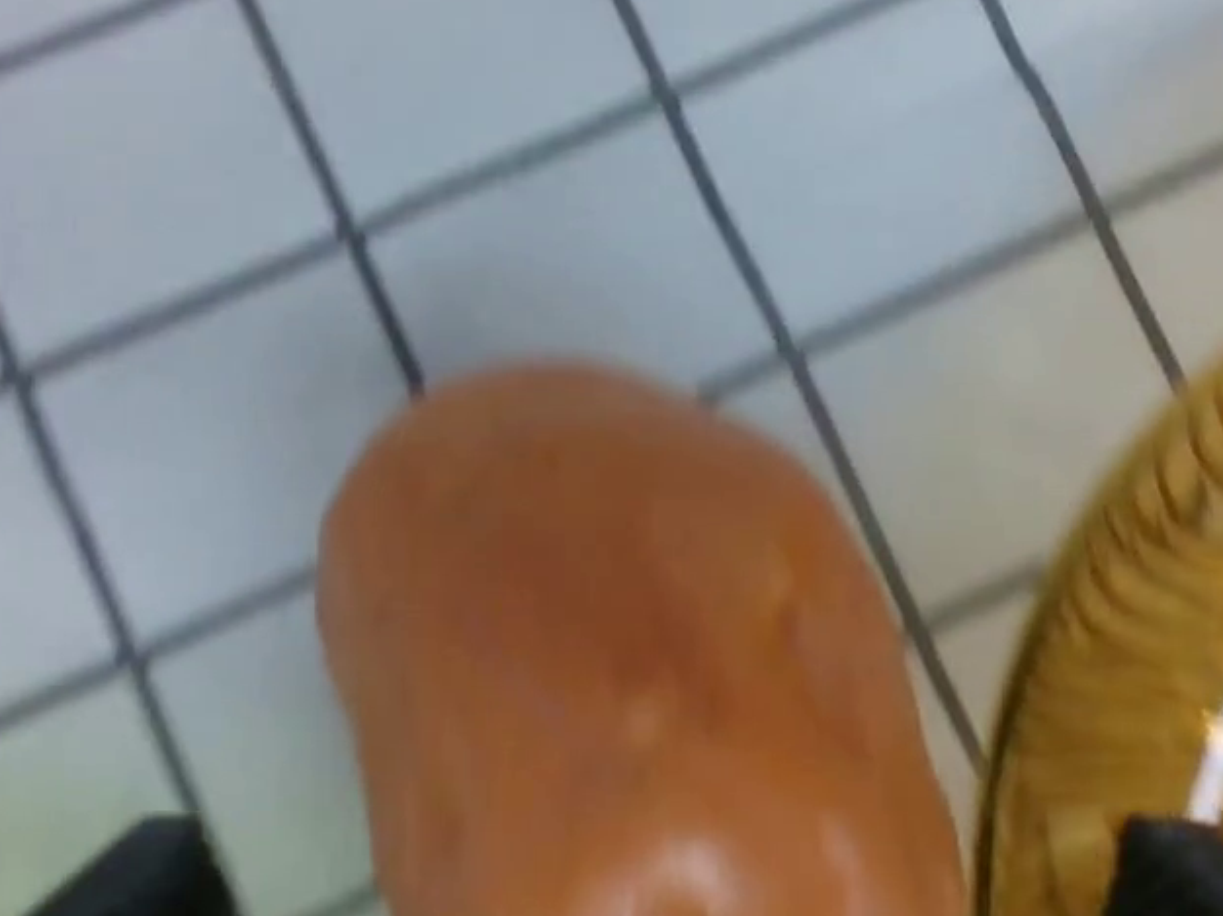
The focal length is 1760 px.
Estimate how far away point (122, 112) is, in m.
0.239
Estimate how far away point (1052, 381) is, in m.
0.241
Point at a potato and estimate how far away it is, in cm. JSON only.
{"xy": [628, 756], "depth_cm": 17.2}
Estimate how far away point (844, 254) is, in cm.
24.2
